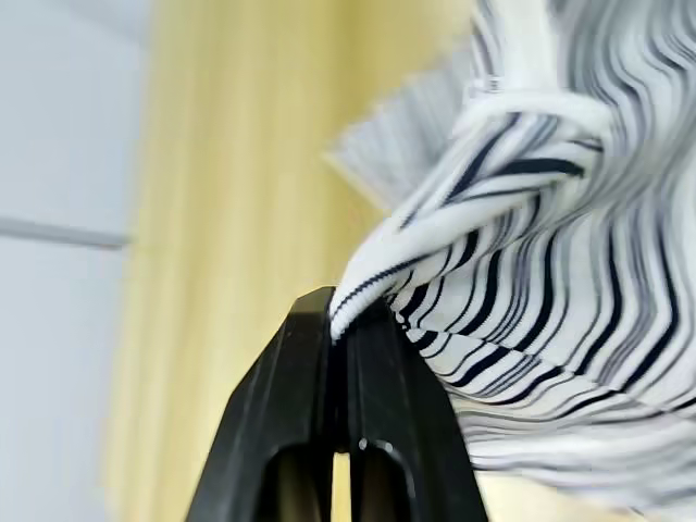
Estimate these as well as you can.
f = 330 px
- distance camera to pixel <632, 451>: 15.9 cm.
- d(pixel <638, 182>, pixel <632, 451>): 13.4 cm.
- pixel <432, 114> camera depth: 23.3 cm.
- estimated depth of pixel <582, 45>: 17.9 cm.
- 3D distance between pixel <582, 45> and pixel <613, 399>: 19.0 cm.
